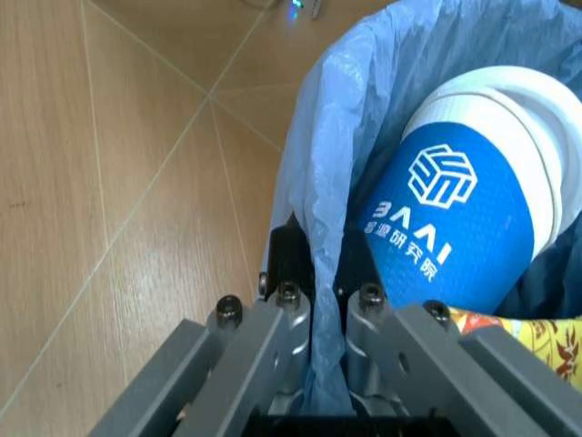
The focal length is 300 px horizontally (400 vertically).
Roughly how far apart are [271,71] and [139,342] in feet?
1.090

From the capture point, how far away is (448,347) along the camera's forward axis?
6.8 centimetres

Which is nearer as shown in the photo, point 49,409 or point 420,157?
point 420,157

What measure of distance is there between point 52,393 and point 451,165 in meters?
0.359

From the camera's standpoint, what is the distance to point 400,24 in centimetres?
13.2

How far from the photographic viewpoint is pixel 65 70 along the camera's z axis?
0.366 m

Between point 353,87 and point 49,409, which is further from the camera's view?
point 49,409

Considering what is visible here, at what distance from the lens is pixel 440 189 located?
12.7cm

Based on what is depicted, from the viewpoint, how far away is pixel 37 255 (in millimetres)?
304

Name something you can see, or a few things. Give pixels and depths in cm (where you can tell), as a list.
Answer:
- yellow-and-red wrapper (536, 341)
- blue-and-white paper cup (459, 205): 12.4 cm
- bag (332, 154): 10.0 cm

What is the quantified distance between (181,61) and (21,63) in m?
0.184

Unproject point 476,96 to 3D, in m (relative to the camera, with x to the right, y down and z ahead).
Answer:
(0.092, -0.047, 0.144)

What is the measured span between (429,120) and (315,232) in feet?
0.299

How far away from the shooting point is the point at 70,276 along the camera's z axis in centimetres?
30.7

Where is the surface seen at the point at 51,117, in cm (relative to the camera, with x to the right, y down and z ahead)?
(-28.1, -9.2, 34.5)

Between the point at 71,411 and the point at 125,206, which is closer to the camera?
the point at 71,411

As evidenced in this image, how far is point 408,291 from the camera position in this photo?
0.116m

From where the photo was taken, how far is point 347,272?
0.329 ft
